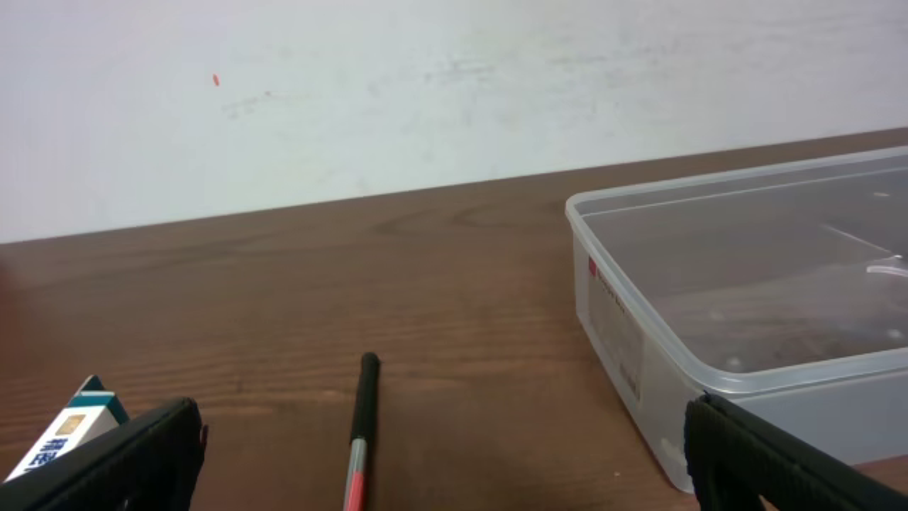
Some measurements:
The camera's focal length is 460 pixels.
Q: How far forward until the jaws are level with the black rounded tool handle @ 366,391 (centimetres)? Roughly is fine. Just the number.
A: 17
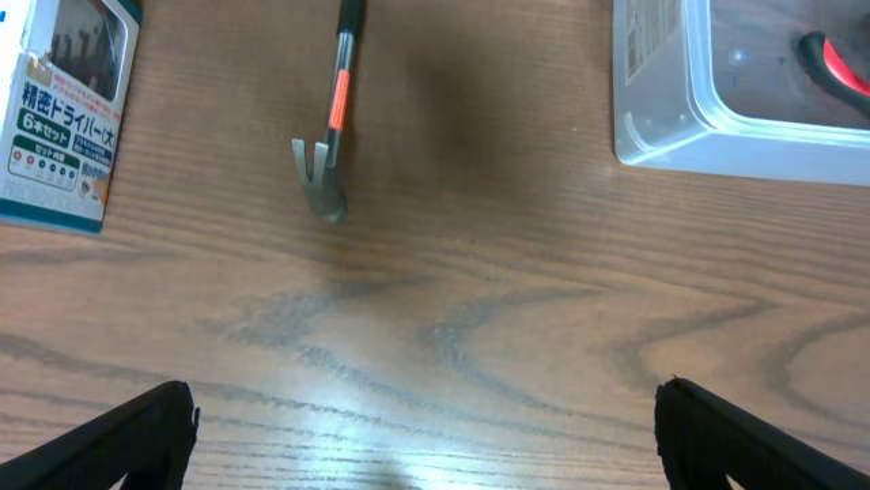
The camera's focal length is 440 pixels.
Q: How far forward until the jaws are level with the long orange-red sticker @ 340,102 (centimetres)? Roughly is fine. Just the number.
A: 17
